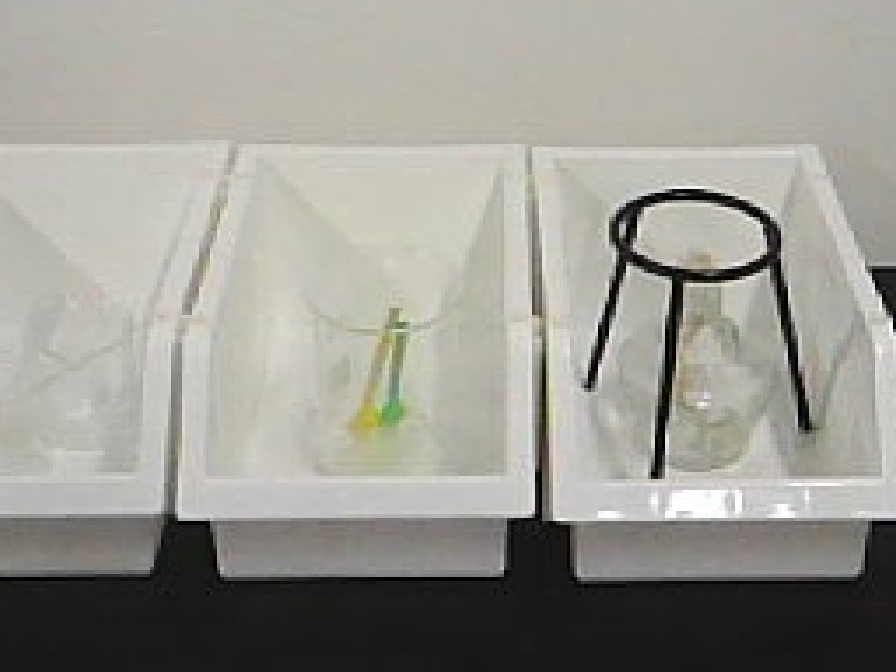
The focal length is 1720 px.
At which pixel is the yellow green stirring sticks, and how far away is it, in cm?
(383, 404), 85.6 cm
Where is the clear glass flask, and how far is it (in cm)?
(712, 358), 85.1 cm
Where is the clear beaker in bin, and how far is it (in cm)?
(376, 397), 86.1 cm
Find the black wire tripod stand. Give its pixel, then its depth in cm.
(624, 250), 93.3 cm
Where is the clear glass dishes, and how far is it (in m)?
(50, 400), 0.863 m
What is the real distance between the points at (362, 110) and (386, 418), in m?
0.201
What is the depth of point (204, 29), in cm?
96.1
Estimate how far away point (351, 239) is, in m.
0.935
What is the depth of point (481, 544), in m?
0.768
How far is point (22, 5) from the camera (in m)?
0.950
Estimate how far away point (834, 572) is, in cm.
77.6
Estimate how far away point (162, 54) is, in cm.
96.4
